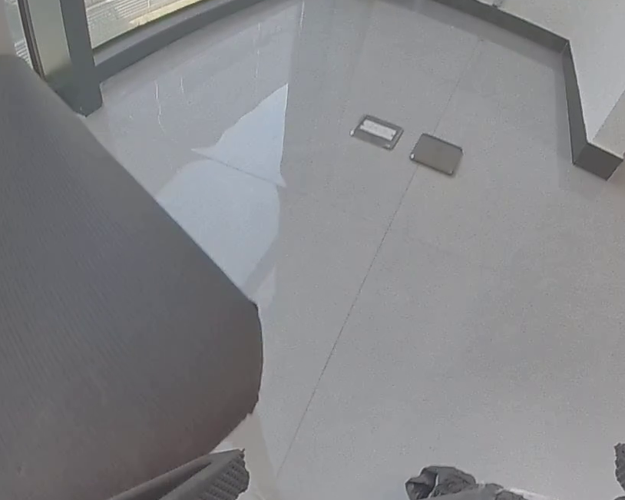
<question>How far back from the lens is point [217, 248] (inches)?</question>
<answer>Approximately 29 inches.</answer>
<question>How far into the scene is point [569, 359], counting from the camera (inches)?</question>
<answer>Approximately 25 inches.</answer>
<question>From the camera, how far is point [595, 57] (inches)?</question>
<answer>Approximately 47 inches.</answer>
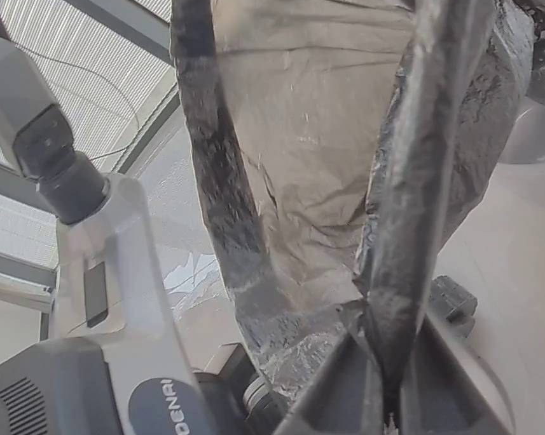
<question>How far back from the lens is point [95, 85] (inches)?</question>
<answer>Approximately 57 inches.</answer>
<question>How far into the scene is point [148, 115], counting from the camera (inches)?</question>
<answer>Approximately 66 inches.</answer>
<question>From the camera, how far is point [489, 214] (inches)?</question>
<answer>Approximately 17 inches.</answer>
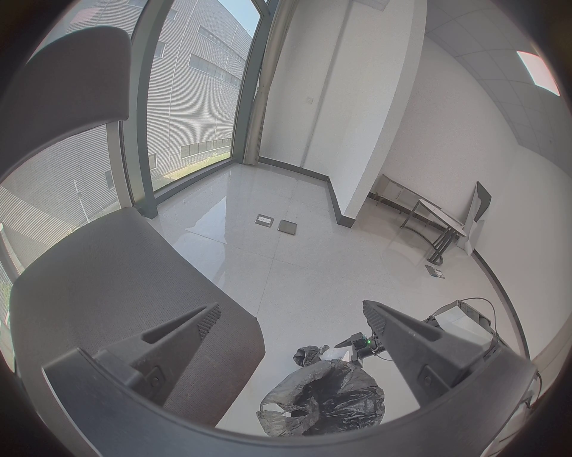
<question>How far back from the lens is point [283, 87] (inches)?</question>
<answer>Approximately 63 inches.</answer>
<question>How far into the scene is point [255, 264], counting from the camera (inches)?</question>
<answer>Approximately 30 inches.</answer>
<question>From the camera, how far is point [356, 238] (inches)?</question>
<answer>Approximately 47 inches.</answer>
